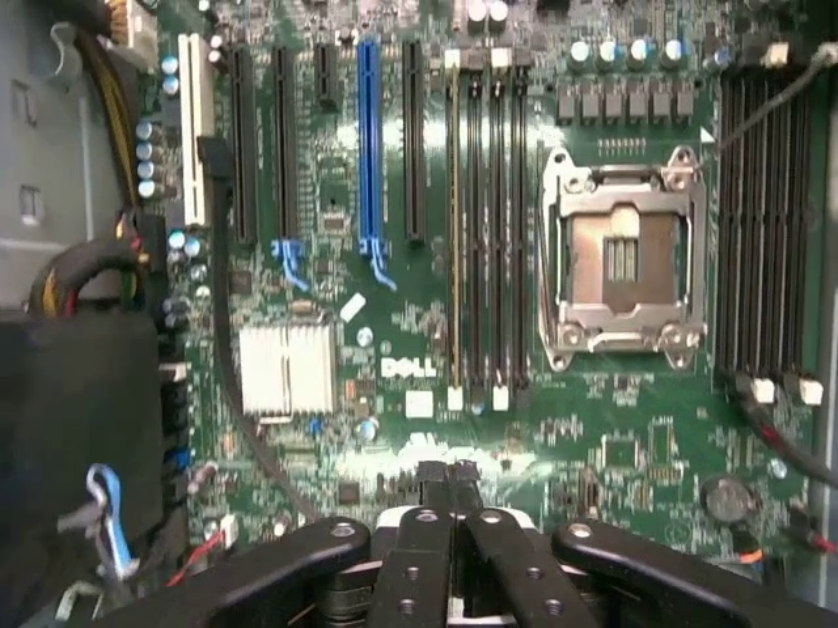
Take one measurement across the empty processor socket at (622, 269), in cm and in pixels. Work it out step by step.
Physical span ≈ 8.5 cm
Edges: (621, 166), (623, 350)
Apparent span = √((623 - 621)² + (350 - 166)²) = 184 px
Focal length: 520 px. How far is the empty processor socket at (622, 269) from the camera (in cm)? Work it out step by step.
Depth = focal length × physical span / apparent span = 520 × 8.5 / 184 = 24.0 cm
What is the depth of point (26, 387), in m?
0.162
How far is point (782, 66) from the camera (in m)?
0.215
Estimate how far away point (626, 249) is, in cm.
23.8
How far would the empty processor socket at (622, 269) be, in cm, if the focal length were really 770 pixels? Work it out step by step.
Depth = focal length × physical span / apparent span = 770 × 8.5 / 184 = 35.6 cm
